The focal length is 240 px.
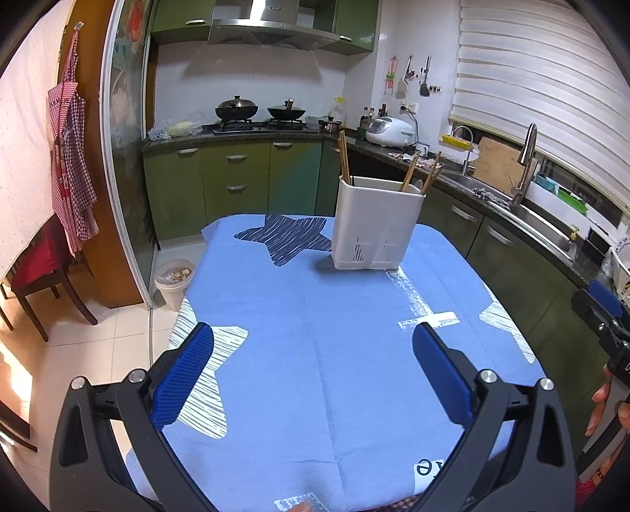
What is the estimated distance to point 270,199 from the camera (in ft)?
5.801

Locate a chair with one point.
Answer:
[43, 271]

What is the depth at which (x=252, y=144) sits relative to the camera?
1454 millimetres

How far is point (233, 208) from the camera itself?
1677mm

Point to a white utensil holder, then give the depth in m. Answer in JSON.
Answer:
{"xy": [374, 224], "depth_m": 0.386}

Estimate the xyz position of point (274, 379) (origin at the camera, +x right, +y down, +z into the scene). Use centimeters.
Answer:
(-4.5, 13.9, 25.3)

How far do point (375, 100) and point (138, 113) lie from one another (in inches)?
71.67

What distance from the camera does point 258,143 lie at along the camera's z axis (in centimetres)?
146.7

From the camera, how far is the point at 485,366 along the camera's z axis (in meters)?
0.273

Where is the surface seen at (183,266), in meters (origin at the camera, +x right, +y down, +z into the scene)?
(-0.730, 0.044, 1.228)

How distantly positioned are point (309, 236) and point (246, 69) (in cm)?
190.4

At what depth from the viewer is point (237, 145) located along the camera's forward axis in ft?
4.624

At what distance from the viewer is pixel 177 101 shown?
1424 millimetres

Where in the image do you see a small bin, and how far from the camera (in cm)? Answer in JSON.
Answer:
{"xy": [173, 277], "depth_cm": 114.1}

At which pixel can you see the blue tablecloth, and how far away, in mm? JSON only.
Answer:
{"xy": [315, 335], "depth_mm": 314}

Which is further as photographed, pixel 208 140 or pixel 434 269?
pixel 208 140

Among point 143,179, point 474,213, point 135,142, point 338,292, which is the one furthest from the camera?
point 143,179

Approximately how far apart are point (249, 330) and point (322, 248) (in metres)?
0.240

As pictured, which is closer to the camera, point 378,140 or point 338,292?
point 338,292

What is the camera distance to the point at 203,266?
40.5cm

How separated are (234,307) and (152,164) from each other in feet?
4.682
